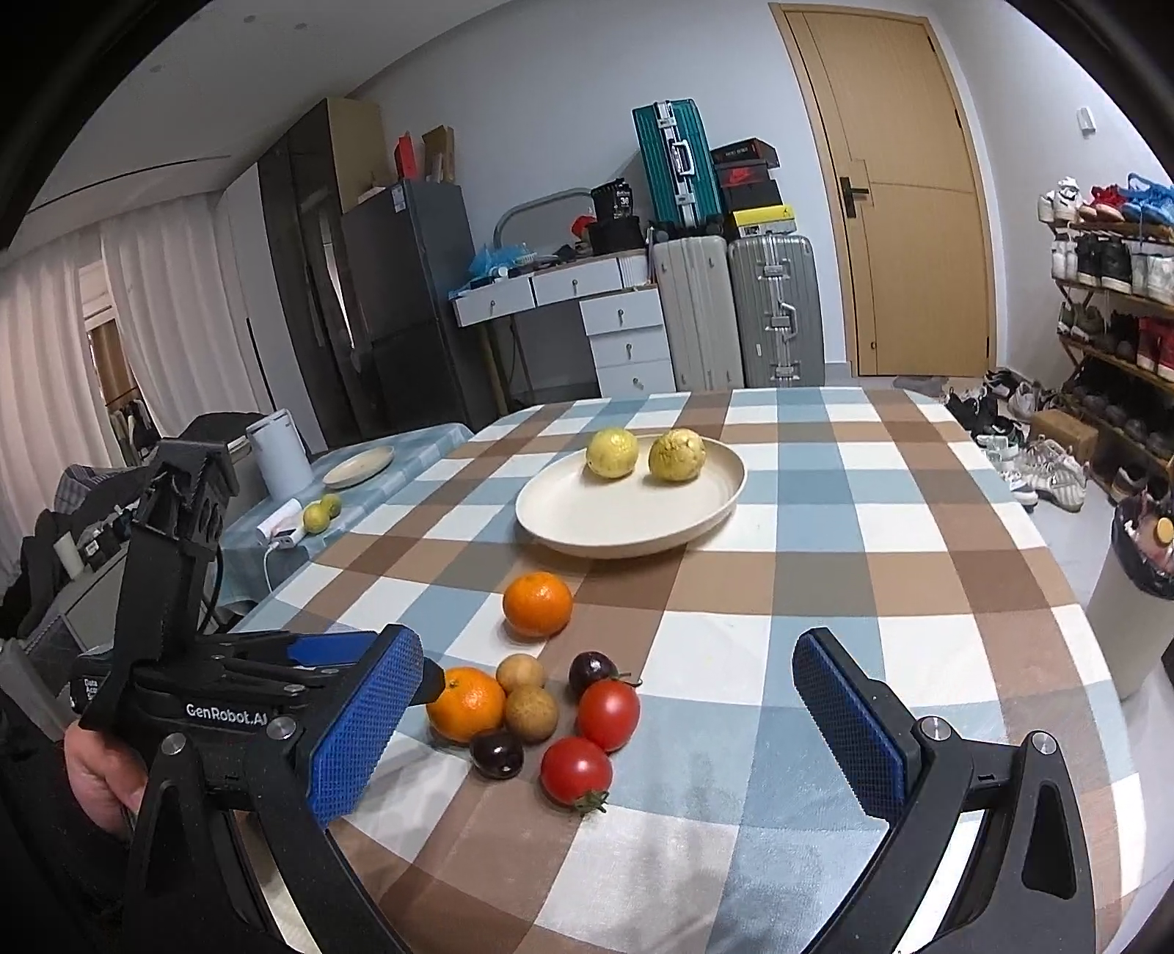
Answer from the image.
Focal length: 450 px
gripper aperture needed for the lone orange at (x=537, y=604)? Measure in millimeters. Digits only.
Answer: 43
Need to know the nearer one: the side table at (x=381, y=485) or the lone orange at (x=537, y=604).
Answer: lone orange
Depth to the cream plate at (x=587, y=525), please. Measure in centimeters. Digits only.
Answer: 37.8
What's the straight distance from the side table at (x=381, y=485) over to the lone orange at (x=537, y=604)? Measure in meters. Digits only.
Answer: 0.762
